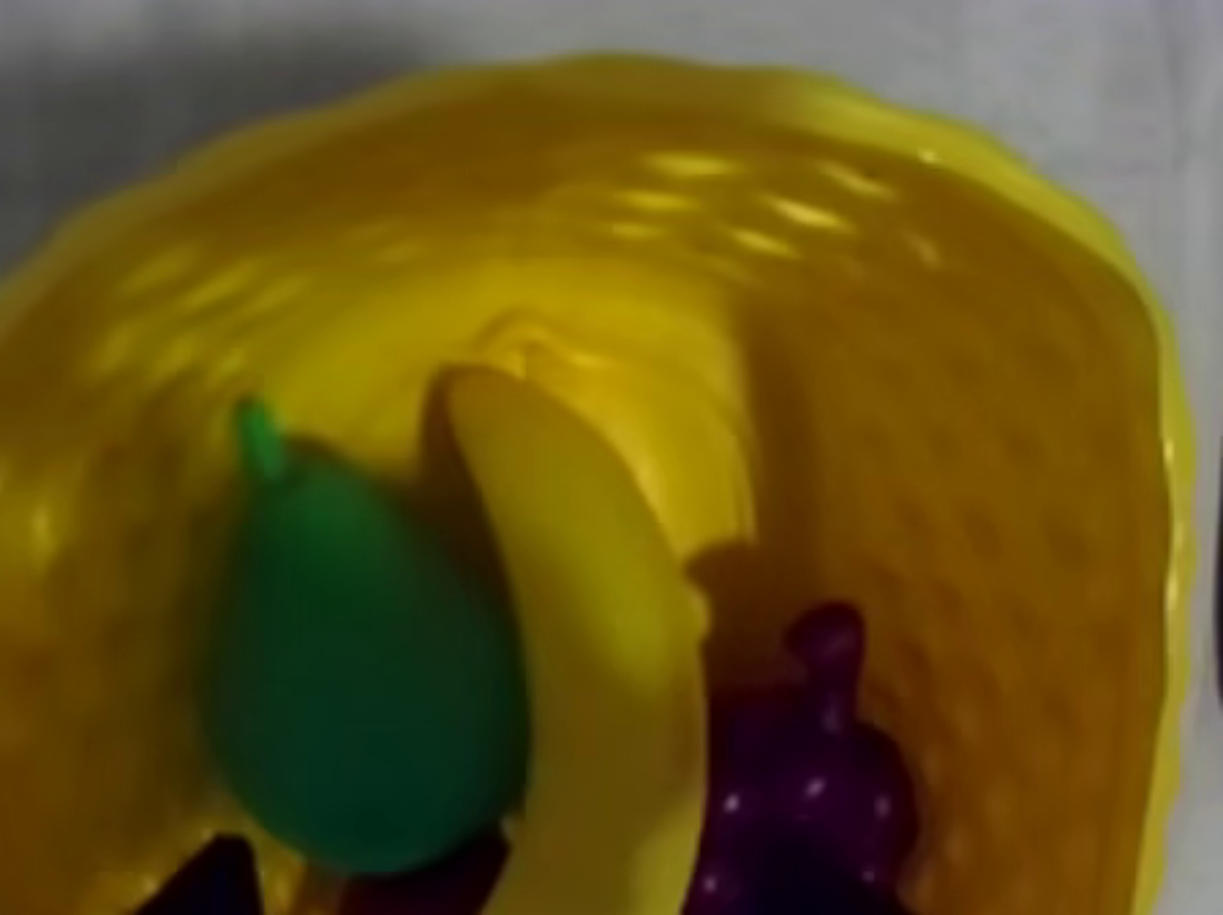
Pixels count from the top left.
**Question:** Along the viewing direction, how far away is the green fruit? In centimeters, please. Just the number.
**Answer:** 19.2

**Question:** Find the true width of the green fruit. In centimeters, please. Just the number.
**Answer:** 6.0

**Question:** How far is the green fruit located at [363, 690] to the yellow basket located at [764, 382]? In centimeters, please. Just the number.
**Answer:** 10.2

